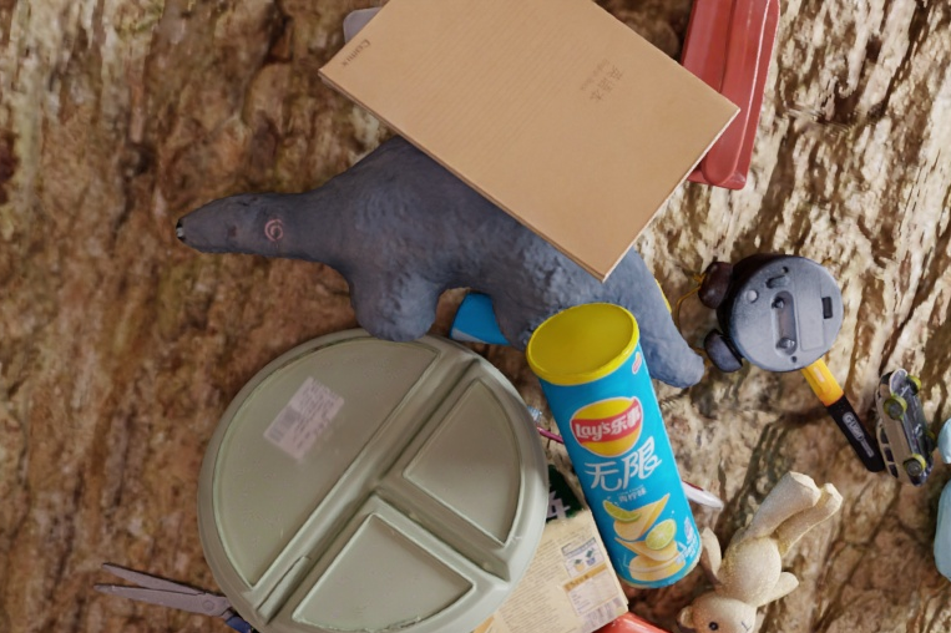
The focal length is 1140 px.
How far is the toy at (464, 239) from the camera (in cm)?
73.9
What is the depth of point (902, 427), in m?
0.851
